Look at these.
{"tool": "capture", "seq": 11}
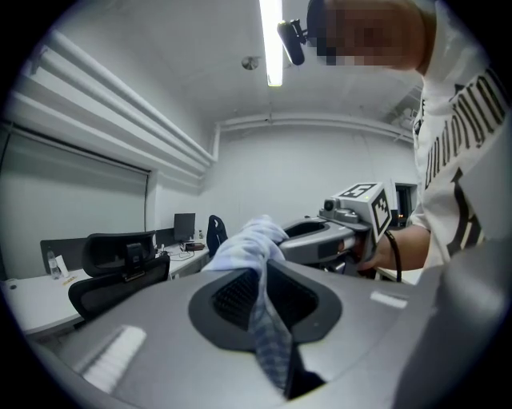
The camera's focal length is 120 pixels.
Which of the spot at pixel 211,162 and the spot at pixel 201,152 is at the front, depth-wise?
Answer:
the spot at pixel 201,152
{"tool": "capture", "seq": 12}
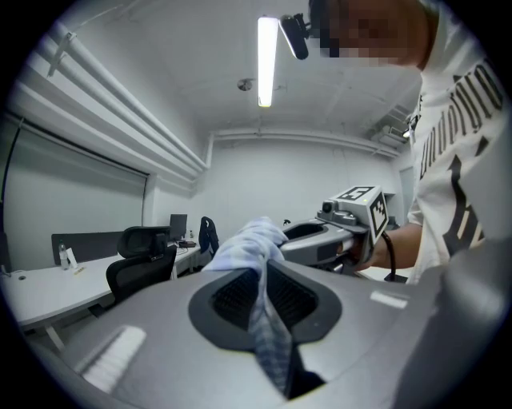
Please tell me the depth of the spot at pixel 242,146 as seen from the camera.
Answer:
2.50 m
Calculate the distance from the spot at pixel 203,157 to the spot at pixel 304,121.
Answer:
2.34 m
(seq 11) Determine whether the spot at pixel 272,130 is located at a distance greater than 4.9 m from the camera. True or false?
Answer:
false
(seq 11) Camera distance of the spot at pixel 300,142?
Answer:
2.08 m
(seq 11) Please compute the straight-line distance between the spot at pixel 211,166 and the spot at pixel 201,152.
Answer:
0.58 m
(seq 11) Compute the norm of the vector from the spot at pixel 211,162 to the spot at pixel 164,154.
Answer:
0.69 m
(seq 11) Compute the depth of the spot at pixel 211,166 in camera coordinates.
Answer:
1.98 m
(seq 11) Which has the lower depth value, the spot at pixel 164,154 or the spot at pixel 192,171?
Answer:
the spot at pixel 164,154
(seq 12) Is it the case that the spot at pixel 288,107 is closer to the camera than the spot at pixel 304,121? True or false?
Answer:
true
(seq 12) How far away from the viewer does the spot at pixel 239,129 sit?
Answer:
2.11 m
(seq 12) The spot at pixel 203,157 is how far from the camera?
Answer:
2.37 m
